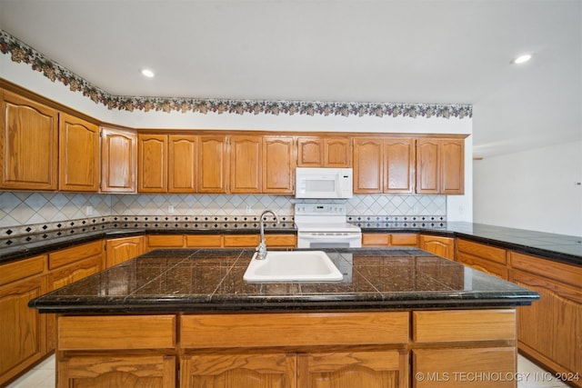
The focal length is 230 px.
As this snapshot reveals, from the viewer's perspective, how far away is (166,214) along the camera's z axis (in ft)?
10.7

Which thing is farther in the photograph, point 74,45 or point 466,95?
point 466,95

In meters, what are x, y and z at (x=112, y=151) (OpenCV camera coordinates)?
(-2.13, -0.51, 2.79)

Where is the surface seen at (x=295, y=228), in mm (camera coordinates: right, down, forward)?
(51, 427, 2885)

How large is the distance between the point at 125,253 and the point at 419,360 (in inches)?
116

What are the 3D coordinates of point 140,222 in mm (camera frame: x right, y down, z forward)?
(-2075, 389, 3217)

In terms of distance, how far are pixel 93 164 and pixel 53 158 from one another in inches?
18.3

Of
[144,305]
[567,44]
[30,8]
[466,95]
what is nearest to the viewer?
[144,305]

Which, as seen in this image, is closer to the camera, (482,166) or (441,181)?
(441,181)

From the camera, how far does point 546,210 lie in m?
5.66

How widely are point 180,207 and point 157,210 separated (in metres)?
0.31

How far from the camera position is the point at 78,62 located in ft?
7.61

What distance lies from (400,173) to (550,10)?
6.02 ft

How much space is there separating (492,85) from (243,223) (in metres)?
3.50

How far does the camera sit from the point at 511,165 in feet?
21.6

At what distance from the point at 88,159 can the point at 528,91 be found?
17.1 feet

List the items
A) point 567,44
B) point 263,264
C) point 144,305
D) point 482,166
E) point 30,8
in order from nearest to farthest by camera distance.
point 144,305, point 263,264, point 30,8, point 567,44, point 482,166

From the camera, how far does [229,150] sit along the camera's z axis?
302 cm

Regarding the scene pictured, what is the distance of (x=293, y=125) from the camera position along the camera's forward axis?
10.9ft

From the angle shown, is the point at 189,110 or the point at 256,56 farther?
the point at 189,110

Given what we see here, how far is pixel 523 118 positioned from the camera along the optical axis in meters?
3.84

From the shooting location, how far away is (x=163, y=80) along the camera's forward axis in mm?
2664

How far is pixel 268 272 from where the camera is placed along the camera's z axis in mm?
1375
